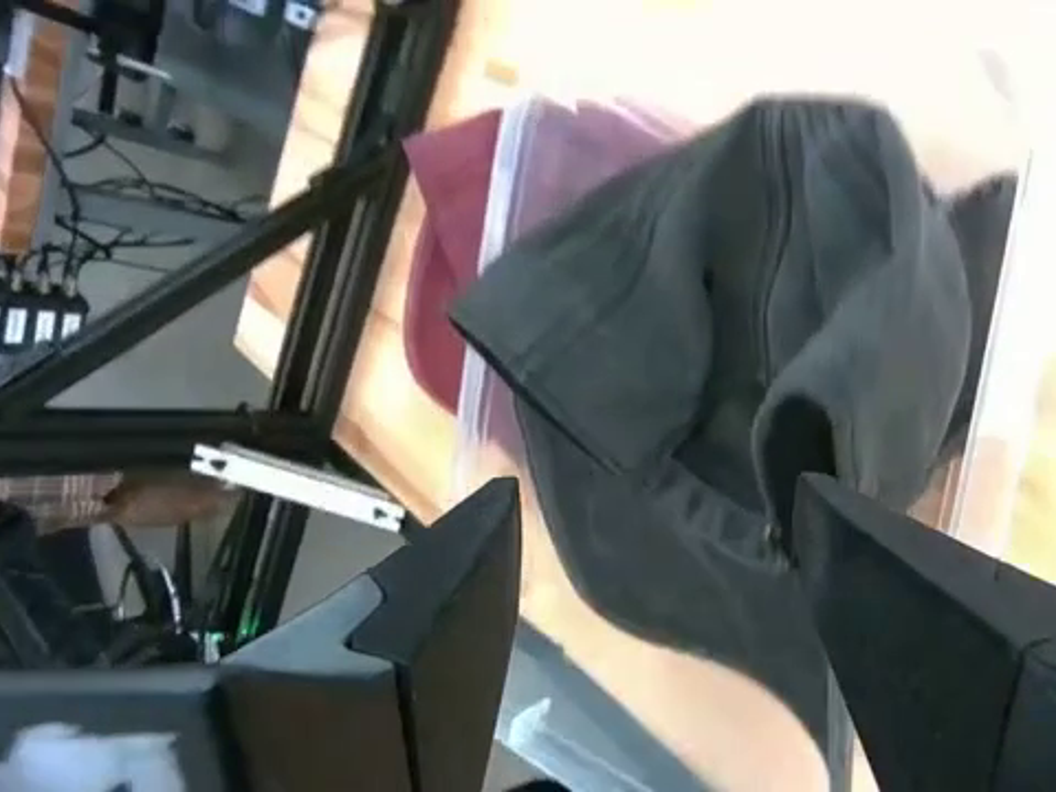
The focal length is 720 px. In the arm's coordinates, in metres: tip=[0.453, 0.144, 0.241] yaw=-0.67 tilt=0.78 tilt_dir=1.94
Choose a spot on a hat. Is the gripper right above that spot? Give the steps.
Hat: pixel (740, 289)
Going straight down, the gripper lands at: (1016, 444)
Gap right in the image ≈ -0.061 m
Gap up in the image ≈ 0.056 m
Image right, in the arm's axes = (cos(yaw), sin(yaw)) = (cos(-0.67), sin(-0.67)) = (0.784, -0.621)
Image up, in the arm's axes = (-sin(yaw), cos(yaw)) = (0.621, 0.784)
Move = gap right × image right + gap up × image up = -0.061 × (0.784, -0.621) + 0.056 × (0.621, 0.784) = (-0.013, 0.082) m
New position = tip + move = (0.453, 0.144) + (-0.013, 0.082) = (0.440, 0.226) m
Length of the move = √((-0.013)² + 0.082²) = 0.083 m
Lined up (within 0.02 m)? 0.083 ≥ 0.02, so no
